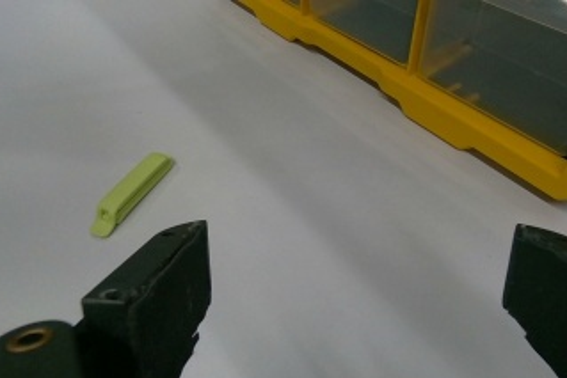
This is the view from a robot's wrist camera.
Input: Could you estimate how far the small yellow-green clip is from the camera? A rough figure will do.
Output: I'd estimate 9in.
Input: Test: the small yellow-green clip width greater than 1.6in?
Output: no
